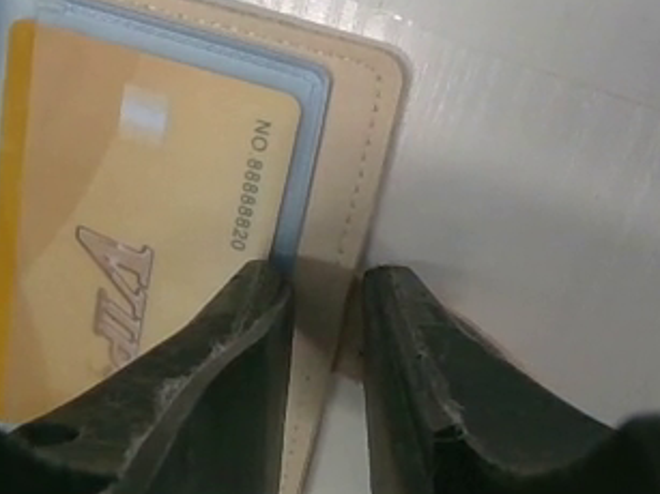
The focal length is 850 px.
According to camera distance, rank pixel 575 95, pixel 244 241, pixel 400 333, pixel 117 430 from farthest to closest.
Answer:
pixel 244 241
pixel 575 95
pixel 400 333
pixel 117 430

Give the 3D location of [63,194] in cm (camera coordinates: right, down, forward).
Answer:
(-5.0, -1.0, 16.2)

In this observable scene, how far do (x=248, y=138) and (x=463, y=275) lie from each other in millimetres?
45

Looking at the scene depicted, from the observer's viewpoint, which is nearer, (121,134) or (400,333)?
(400,333)

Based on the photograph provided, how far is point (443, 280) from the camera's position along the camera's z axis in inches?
6.04

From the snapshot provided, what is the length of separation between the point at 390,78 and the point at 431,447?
0.269 ft

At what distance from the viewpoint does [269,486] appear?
122mm

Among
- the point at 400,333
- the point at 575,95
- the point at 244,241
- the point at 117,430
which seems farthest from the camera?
the point at 244,241

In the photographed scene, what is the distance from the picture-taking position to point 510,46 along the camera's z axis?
13.5cm

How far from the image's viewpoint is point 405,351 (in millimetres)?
102

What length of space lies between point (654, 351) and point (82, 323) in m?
0.109

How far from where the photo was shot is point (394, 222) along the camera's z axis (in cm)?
15.1

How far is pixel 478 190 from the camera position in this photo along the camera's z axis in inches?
5.73

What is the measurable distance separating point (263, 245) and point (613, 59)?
69mm

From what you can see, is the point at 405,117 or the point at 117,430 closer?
the point at 117,430

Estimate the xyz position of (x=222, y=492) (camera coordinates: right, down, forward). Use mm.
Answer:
(-9, 20, 73)

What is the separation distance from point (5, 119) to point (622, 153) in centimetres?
11.1

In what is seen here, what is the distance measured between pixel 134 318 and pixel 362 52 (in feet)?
0.232

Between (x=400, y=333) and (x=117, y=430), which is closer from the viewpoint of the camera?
(x=117, y=430)

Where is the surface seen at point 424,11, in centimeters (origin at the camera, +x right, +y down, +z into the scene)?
(1.6, -3.8, 13.6)

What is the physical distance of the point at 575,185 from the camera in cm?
14.1

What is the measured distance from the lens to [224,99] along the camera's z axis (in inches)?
5.86

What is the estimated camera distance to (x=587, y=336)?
151 millimetres
